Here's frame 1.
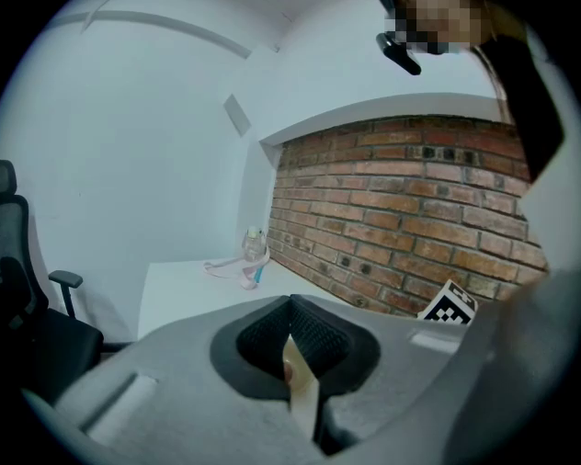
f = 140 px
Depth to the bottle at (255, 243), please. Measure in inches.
27.8
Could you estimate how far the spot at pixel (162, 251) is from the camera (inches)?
22.5
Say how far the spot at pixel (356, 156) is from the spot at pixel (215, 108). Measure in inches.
32.2
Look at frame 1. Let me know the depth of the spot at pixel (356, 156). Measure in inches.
18.2
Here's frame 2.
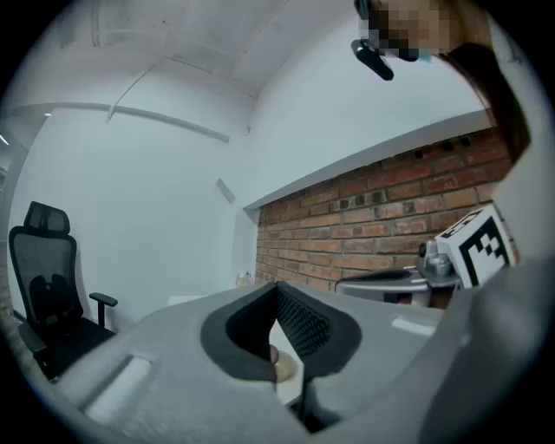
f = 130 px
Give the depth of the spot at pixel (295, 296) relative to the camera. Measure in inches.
3.2
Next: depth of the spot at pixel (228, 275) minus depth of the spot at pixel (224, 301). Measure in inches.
34.2
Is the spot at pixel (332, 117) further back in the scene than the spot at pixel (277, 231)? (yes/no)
no
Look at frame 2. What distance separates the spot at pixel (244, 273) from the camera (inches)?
34.1
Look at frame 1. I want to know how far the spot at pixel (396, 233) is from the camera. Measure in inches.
14.7
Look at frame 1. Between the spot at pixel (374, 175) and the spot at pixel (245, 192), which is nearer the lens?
spot at pixel (374, 175)
